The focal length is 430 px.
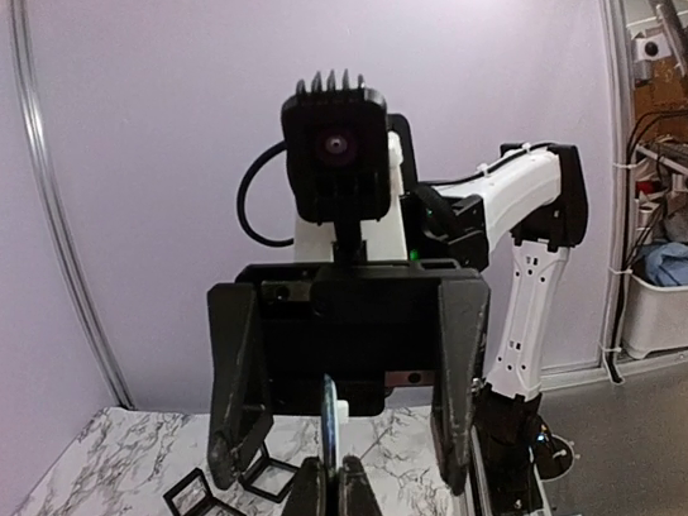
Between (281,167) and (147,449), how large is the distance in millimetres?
551

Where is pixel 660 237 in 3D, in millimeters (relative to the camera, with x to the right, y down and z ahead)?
(580, -37, 643)

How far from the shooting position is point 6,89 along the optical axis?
59.5cm

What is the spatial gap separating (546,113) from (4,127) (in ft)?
3.089

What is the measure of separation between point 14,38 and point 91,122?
0.874ft

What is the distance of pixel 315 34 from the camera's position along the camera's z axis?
1.950 feet

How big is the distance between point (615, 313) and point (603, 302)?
0.029 metres

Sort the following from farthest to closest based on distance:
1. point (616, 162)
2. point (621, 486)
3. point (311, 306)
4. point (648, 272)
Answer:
point (648, 272) > point (616, 162) > point (621, 486) > point (311, 306)

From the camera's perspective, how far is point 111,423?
74.7 centimetres

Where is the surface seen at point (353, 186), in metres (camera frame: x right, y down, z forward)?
(0.003, -0.026, 0.155)

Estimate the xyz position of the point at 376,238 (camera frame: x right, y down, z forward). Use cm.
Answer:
(1.5, -0.9, 19.4)

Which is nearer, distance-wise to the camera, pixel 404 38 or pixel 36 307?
pixel 404 38

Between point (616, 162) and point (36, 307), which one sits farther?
point (36, 307)

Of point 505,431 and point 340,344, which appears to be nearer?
point 340,344

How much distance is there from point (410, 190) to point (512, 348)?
0.322 metres

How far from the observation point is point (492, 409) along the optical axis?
508 mm

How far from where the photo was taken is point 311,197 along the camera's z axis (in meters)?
0.159

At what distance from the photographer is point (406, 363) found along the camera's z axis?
0.184 meters

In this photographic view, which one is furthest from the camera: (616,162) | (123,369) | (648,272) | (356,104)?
(123,369)

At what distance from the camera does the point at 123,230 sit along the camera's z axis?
737mm

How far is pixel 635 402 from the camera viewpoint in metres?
0.600

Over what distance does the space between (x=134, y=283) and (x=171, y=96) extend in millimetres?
365

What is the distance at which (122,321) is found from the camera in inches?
31.75
